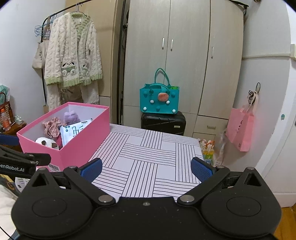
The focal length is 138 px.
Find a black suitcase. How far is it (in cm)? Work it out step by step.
Position in the image: (163, 123)
Opposite edges: (141, 117), (186, 124)
Span in the image = √((186 - 141)² + (124 - 117)²) = 46 px
Physical span ≈ 34.5 cm
Depth = focal length × physical span / span in the image = 138 × 34.5 / 46 = 103.5 cm
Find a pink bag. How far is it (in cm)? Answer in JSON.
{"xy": [240, 129], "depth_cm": 81.3}
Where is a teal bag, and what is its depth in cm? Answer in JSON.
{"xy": [159, 100], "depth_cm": 100.2}
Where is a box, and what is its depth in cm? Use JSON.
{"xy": [83, 140], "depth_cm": 33.1}
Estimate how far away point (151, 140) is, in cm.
50.6
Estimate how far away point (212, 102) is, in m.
1.12
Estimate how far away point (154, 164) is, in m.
0.40
